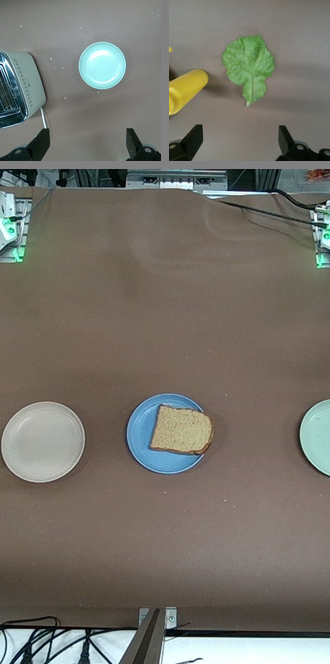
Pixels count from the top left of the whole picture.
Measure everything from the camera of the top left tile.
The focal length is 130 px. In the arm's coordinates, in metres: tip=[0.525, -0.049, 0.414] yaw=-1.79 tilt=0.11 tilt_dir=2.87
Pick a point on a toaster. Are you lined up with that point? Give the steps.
Toaster: at (11, 89)
Going straight down, the gripper lands at: (94, 77)
Offset right in the picture: about -0.251 m
Offset up in the picture: about 0.000 m
Picture right, in the arm's axes = (cos(yaw), sin(yaw)) = (cos(-1.79), sin(-1.79)) = (-0.217, -0.976)
Picture up, in the arm's axes = (-sin(yaw), cos(yaw)) = (0.976, -0.217)
Move = offset right * picture right + offset up * picture up = -0.251 * (-0.217, -0.976) + 0.000 * (0.976, -0.217) = (0.054, 0.245) m
New position = tip + move = (0.525, -0.049) + (0.054, 0.245) = (0.579, 0.196) m
Length of the move = sqrt(0.054^2 + 0.245^2) = 0.251 m
Lined up (within 0.02 m)? 0.251 >= 0.02, so no
